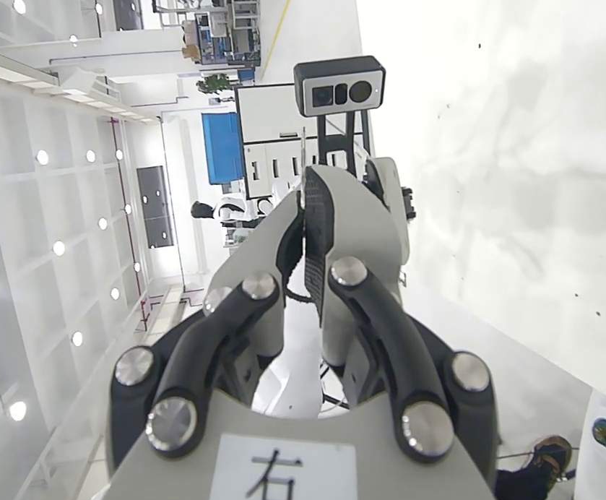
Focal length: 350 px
**What's the camera's distance to the spot at pixel (459, 34)? [cm] A rough figure will do.**
33

**Estimate the distance that separates the spot at pixel (531, 296) and the spot at pixel (305, 82). [cm] A rough figure will do.**
29

**how far past the spot at pixel (33, 107) is the spot at pixel (86, 125), depth-wise
[cm] A rough figure will do.**
120

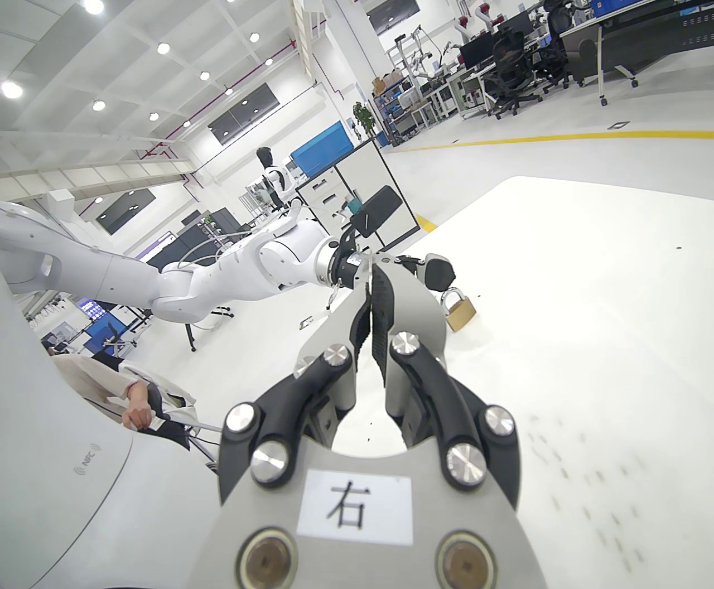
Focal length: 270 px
**What's the camera's distance to the spot at pixel (285, 85)? [cm] A rough figure will do.**
552

**Estimate the distance that separates the white table at (585, 269) and the spot at pixel (189, 298). [cm] A rough figure will do.**
64

**how far past the small brass lock at (461, 313) is the spot at pixel (173, 417), depth-wise
[cm] A rough figure will do.**
76

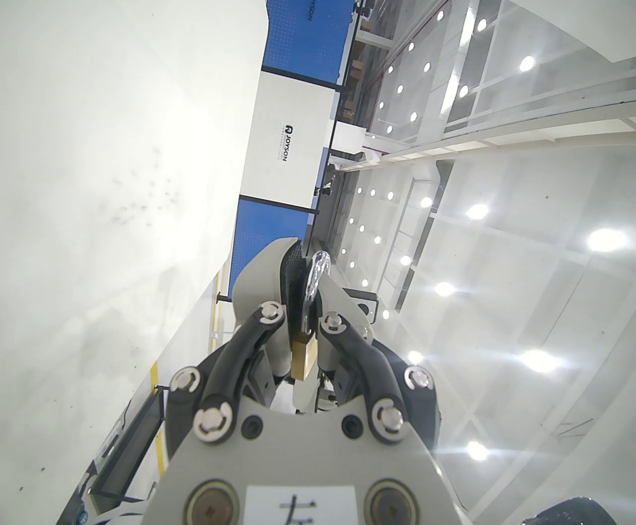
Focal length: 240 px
**What's the camera's distance to the shackle at (316, 277)? [cm] A rough figure will do.**
12

**Estimate the distance that separates the lock at (305, 359) and the shackle at (316, 277). [cm] A rough figure will do.**
4

**how far past the lock at (305, 359) is the spot at pixel (158, 86), depth-wise
[cm] A rough figure will do.**
7

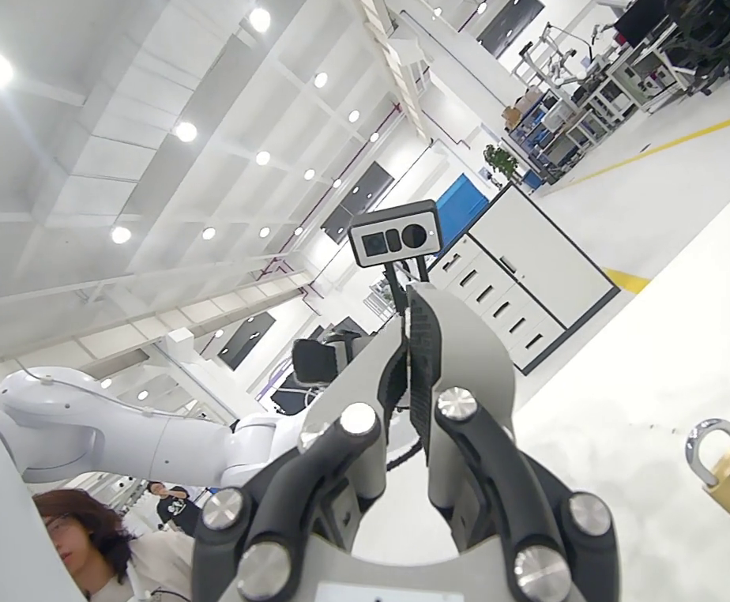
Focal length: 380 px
**What's the camera's distance to the spot at pixel (403, 197)? [cm] A rough figure will do.**
629

**Estimate the distance that separates the spot at pixel (675, 213) and the spot at pixel (403, 197). [cm] A rough figure will do.**
446

**how far past the spot at pixel (675, 213) is the spot at pixel (181, 309), depth-wise
[cm] A rough figure will do.**
366

